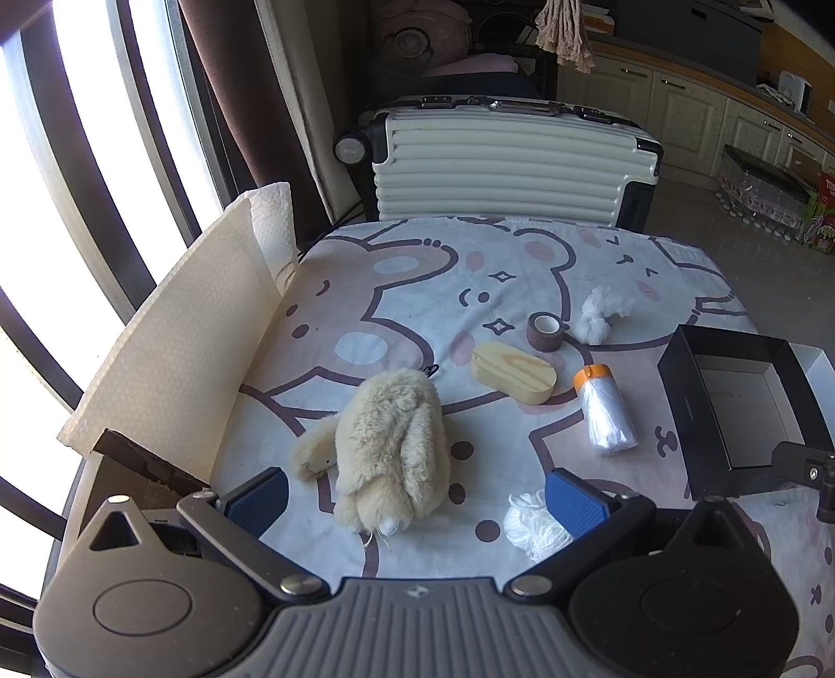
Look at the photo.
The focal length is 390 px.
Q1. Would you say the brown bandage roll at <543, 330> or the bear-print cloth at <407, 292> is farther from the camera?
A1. The bear-print cloth.

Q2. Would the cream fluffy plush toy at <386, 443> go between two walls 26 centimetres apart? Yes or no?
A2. Yes.

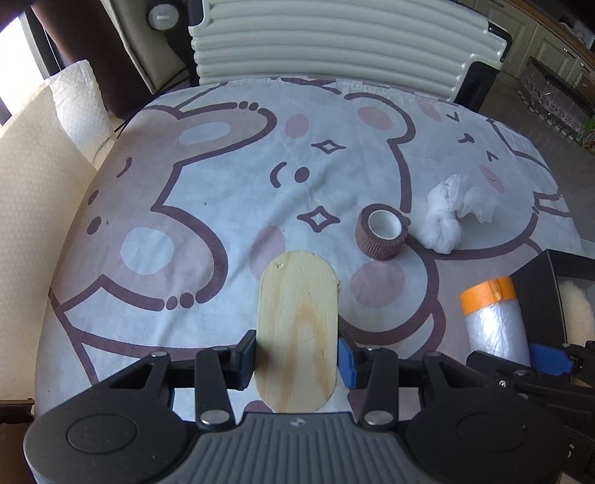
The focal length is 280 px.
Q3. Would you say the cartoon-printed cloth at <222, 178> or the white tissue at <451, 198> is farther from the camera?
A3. The cartoon-printed cloth.

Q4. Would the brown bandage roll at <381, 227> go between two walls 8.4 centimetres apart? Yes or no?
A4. Yes.

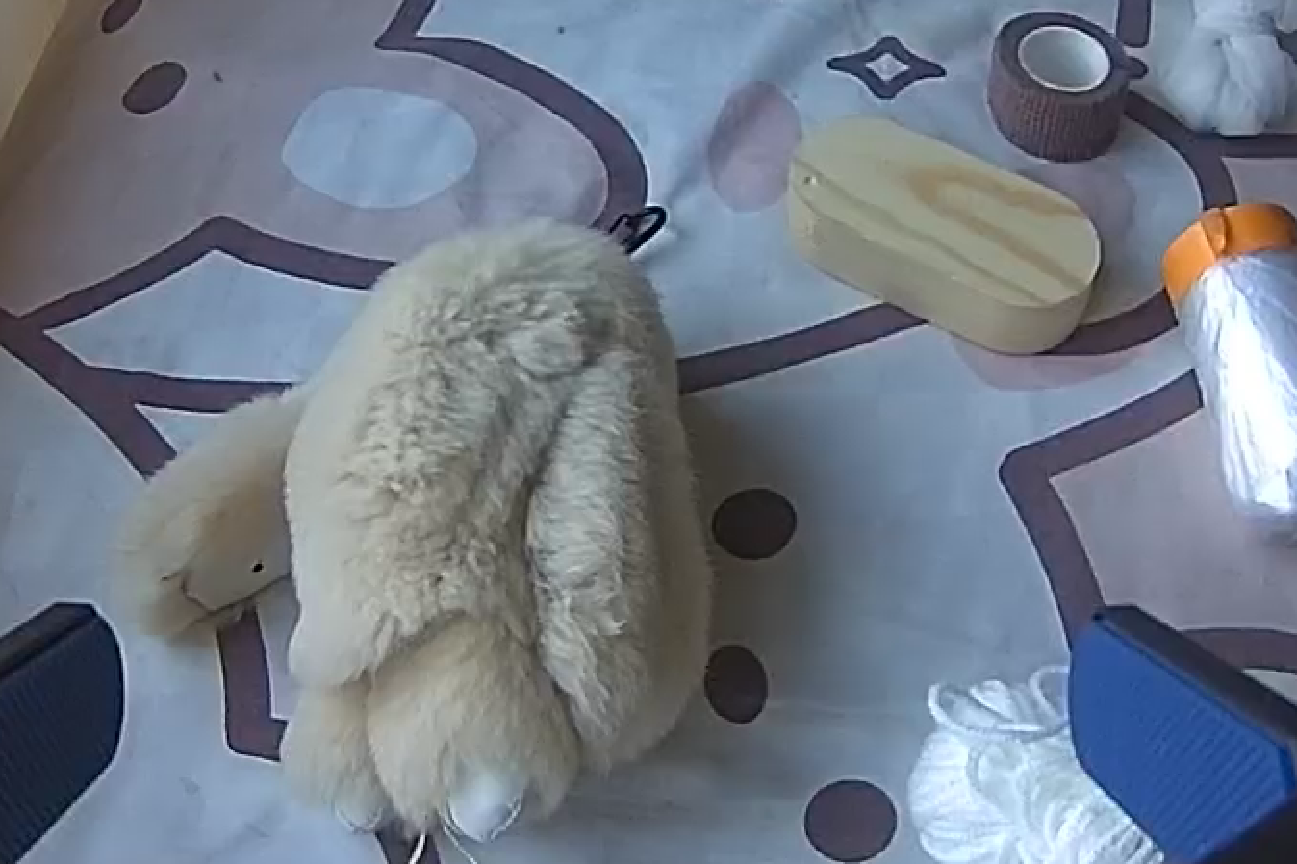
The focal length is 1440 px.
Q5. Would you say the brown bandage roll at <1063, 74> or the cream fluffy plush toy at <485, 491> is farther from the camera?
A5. The brown bandage roll.

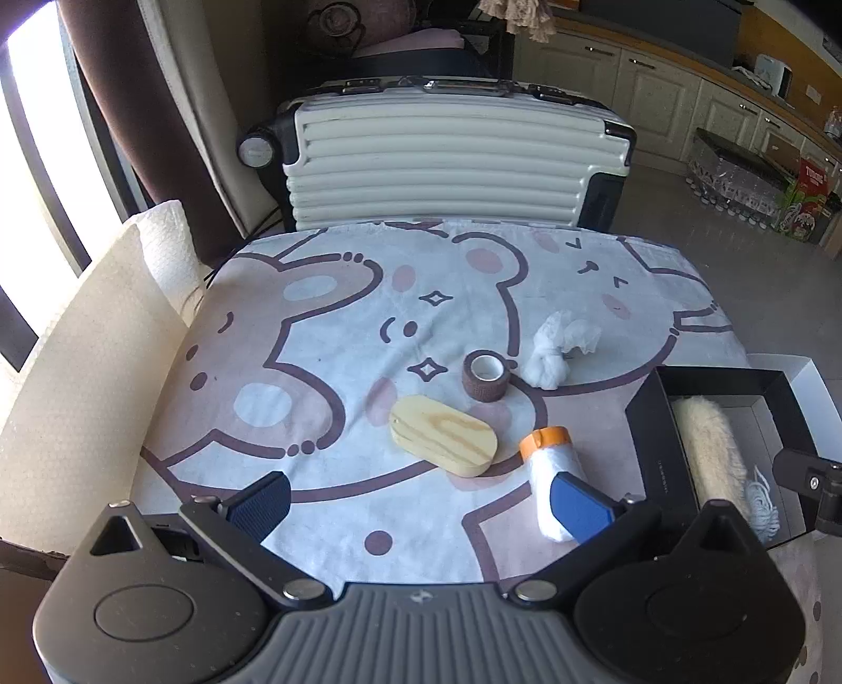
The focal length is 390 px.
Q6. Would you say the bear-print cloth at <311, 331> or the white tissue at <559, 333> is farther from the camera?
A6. The bear-print cloth.

